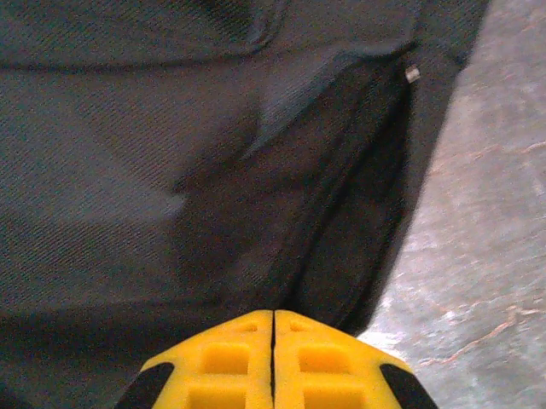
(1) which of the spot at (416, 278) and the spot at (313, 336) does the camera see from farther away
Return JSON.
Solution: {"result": "spot at (416, 278)"}
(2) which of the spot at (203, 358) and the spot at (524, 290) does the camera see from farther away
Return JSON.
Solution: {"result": "spot at (524, 290)"}
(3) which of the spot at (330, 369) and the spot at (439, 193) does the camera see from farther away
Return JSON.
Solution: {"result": "spot at (439, 193)"}
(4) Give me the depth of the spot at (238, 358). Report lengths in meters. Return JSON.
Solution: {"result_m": 0.072}
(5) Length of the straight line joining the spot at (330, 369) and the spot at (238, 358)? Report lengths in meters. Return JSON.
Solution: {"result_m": 0.020}
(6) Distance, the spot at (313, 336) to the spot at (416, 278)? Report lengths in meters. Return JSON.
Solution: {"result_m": 0.137}
